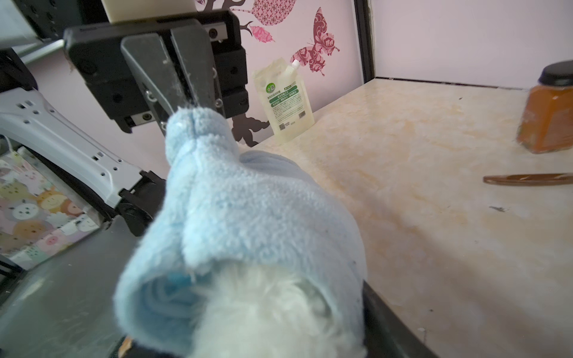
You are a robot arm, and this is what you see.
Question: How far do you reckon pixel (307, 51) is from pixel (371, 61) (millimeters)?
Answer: 253mm.

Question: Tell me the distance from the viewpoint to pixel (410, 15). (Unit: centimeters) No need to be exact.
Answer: 57cm.

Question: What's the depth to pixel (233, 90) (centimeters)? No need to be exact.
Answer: 17cm.

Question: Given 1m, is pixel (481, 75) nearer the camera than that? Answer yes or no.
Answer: Yes.

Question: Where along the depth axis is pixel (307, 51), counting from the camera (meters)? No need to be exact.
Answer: 0.69m.

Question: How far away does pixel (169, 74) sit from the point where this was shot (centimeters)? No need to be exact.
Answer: 10cm.

